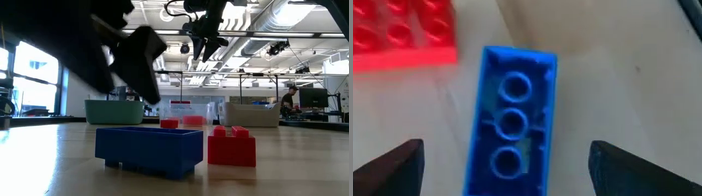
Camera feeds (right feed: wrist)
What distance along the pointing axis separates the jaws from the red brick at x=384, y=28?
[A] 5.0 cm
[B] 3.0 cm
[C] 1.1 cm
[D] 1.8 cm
A
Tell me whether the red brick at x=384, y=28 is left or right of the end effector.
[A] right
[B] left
B
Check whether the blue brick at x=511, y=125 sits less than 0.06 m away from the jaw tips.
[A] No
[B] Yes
B
